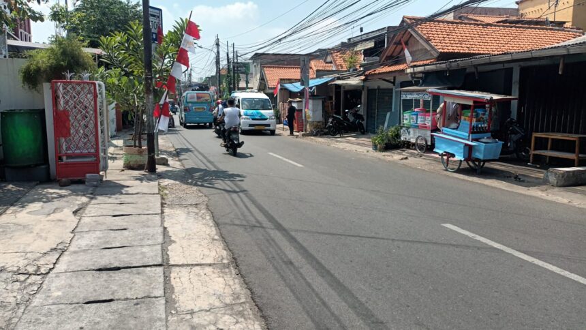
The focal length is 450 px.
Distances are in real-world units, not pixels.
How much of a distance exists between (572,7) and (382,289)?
99.1ft

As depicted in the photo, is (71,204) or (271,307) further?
(71,204)

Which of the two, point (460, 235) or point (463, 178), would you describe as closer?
point (460, 235)

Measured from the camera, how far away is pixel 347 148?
1717cm

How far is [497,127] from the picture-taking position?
12.8 m

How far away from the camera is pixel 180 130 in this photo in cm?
2680

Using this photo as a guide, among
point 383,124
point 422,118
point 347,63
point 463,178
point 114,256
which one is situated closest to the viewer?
point 114,256

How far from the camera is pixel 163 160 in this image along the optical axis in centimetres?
1210

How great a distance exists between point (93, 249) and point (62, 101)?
14.7 feet

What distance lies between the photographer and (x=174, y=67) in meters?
10.2

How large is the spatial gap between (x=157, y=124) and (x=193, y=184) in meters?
2.17

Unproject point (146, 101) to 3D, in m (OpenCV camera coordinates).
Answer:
(-3.36, -1.44, 10.33)

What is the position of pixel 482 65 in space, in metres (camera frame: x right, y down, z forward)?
(5.57, -2.91, 13.25)

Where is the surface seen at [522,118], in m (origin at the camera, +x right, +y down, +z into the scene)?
(6.57, -1.34, 12.94)

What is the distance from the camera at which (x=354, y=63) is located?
29.3m

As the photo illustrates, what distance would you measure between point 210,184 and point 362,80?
12.8 m

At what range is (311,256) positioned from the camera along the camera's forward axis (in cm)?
510

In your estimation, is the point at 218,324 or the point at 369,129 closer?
the point at 218,324

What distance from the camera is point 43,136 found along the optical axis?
881 cm

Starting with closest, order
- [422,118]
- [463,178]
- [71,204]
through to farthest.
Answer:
[71,204]
[463,178]
[422,118]

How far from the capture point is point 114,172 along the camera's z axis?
34.1ft

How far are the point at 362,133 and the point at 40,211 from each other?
17.3 meters

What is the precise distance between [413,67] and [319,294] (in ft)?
41.2
